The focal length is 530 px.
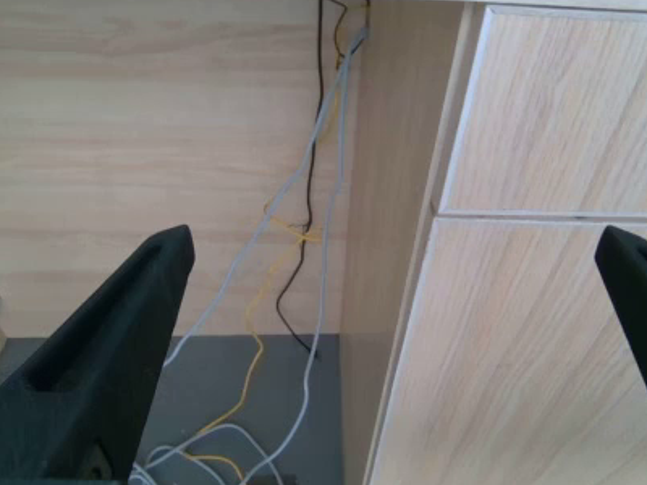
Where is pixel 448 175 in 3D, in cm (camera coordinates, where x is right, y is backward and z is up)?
(6.7, -28.7, 3.5)

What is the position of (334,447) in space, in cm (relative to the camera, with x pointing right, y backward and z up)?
(2.3, -110.5, -42.3)

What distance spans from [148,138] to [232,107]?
0.154 m

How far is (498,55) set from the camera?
0.782 ft

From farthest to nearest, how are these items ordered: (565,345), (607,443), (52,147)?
(52,147) → (607,443) → (565,345)

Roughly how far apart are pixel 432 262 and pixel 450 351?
4.17 inches

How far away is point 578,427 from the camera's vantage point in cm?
50.1

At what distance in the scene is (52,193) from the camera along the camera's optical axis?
997mm

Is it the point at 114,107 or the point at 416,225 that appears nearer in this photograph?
the point at 416,225

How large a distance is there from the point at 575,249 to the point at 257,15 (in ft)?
1.955

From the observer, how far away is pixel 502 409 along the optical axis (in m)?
0.476

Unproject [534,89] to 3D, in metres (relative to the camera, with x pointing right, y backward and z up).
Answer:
(0.098, -0.250, 0.070)

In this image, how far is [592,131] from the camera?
0.266 m

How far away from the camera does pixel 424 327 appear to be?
1.269 ft

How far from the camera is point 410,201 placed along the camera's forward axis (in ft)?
1.154

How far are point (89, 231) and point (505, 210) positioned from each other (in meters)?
0.929

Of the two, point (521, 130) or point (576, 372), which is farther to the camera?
point (576, 372)

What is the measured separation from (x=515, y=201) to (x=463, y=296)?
0.286 feet

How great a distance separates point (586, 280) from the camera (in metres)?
0.348

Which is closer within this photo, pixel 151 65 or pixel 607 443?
pixel 607 443

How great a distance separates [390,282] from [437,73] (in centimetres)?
20.8

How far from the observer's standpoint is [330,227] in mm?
1034

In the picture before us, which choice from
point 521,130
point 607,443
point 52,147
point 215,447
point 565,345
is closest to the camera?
point 521,130
